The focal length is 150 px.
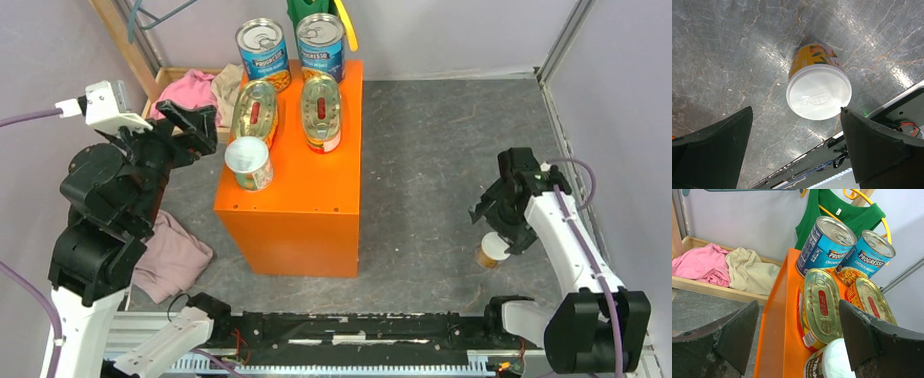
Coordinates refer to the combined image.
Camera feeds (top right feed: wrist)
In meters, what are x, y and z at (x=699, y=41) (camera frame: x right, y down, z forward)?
(-0.128, -0.070, 0.199)

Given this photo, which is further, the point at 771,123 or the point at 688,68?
the point at 771,123

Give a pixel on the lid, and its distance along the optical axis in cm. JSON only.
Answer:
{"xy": [818, 96], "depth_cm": 15.3}

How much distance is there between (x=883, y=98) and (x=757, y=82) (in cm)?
20.1

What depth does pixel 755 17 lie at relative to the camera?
0.18m

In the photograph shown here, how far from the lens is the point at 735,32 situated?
7.52 inches

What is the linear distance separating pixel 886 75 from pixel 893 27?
6.7cm

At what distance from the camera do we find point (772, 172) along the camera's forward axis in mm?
395

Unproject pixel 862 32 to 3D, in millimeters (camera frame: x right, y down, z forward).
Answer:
(78, -77, 186)

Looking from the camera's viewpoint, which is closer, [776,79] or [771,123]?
[776,79]

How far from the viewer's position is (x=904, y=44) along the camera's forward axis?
193mm

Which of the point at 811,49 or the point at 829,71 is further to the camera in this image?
the point at 811,49

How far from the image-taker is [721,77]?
9.07 inches

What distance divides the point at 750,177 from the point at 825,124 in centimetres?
28.4

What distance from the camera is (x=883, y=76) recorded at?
22.0cm

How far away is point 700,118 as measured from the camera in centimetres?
28.4

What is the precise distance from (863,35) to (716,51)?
0.19 metres

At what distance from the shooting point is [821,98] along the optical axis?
0.15m
